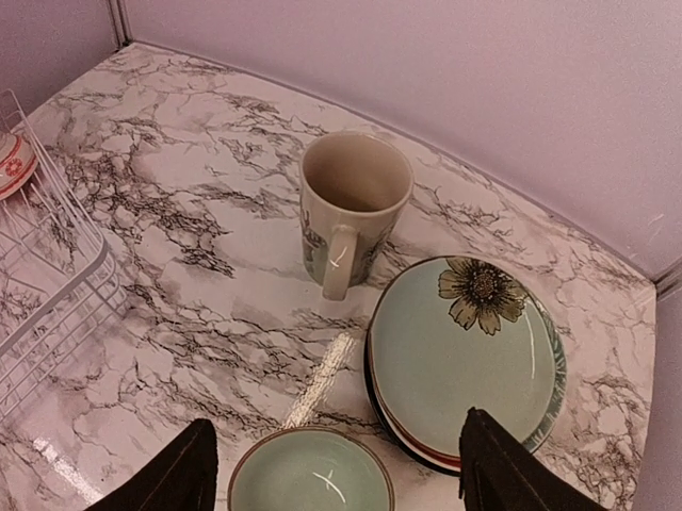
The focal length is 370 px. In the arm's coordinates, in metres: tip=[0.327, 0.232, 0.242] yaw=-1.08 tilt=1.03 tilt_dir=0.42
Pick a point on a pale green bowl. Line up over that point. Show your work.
Pale green bowl: pixel (304, 468)
Going straight down, the gripper lands at: (305, 454)
Error right in the picture ≈ 0.000 m
Error up in the picture ≈ -0.011 m
Picture right, in the arm's axes = (cos(yaw), sin(yaw)) = (cos(-1.08), sin(-1.08)) = (0.471, -0.882)
Picture up, in the arm's axes = (-sin(yaw), cos(yaw)) = (0.882, 0.471)
Move = error right * picture right + error up * picture up = 0.000 * (0.471, -0.882) + (-0.011) * (0.882, 0.471) = (-0.010, -0.005) m
New position = tip + move = (0.327, 0.232) + (-0.010, -0.005) = (0.317, 0.227) m
Distance to move = sqrt((-0.010)^2 + (-0.005)^2) = 0.011 m
Lined up already (within 0.02 m)? 0.011 < 0.02, so yes
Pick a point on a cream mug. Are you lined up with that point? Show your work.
Cream mug: pixel (356, 178)
Going straight down, the gripper lands at: (305, 454)
Error right in the picture ≈ 0.037 m
Error up in the picture ≈ 0.227 m
Picture right, in the arm's axes = (cos(yaw), sin(yaw)) = (cos(-1.08), sin(-1.08)) = (0.471, -0.882)
Picture up, in the arm's axes = (-sin(yaw), cos(yaw)) = (0.882, 0.471)
Move = error right * picture right + error up * picture up = 0.037 * (0.471, -0.882) + 0.227 * (0.882, 0.471) = (0.218, 0.074) m
New position = tip + move = (0.327, 0.232) + (0.218, 0.074) = (0.545, 0.306) m
Distance to move = sqrt(0.218^2 + 0.074^2) = 0.230 m
Lined up (within 0.02 m)? 0.230 >= 0.02, so no
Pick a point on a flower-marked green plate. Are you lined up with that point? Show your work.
Flower-marked green plate: pixel (460, 338)
Going straight down, the gripper lands at: (305, 454)
Error right in the picture ≈ 0.146 m
Error up in the picture ≈ 0.103 m
Picture right, in the arm's axes = (cos(yaw), sin(yaw)) = (cos(-1.08), sin(-1.08)) = (0.471, -0.882)
Picture up, in the arm's axes = (-sin(yaw), cos(yaw)) = (0.882, 0.471)
Move = error right * picture right + error up * picture up = 0.146 * (0.471, -0.882) + 0.103 * (0.882, 0.471) = (0.160, -0.080) m
New position = tip + move = (0.327, 0.232) + (0.160, -0.080) = (0.487, 0.152) m
Distance to move = sqrt(0.160^2 + (-0.080)^2) = 0.179 m
Lined up (within 0.02 m)? 0.179 >= 0.02, so no
